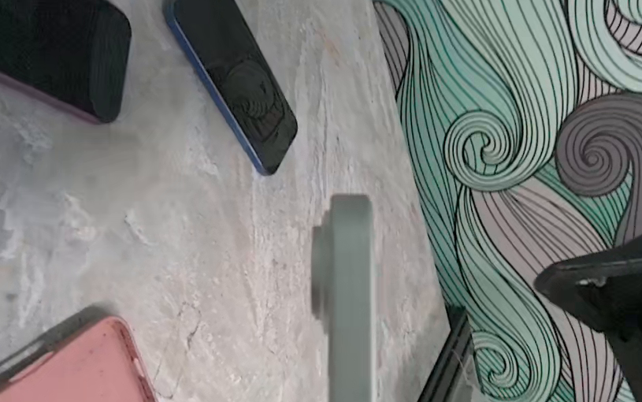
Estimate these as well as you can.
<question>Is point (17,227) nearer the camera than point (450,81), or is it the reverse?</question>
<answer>Point (17,227) is nearer.</answer>
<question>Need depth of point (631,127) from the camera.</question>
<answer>Somewhere near 65.9 cm.</answer>
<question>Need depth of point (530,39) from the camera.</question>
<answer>Maybe 68.3 cm.</answer>
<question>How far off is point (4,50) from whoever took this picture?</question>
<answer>26.5 cm from the camera.</answer>
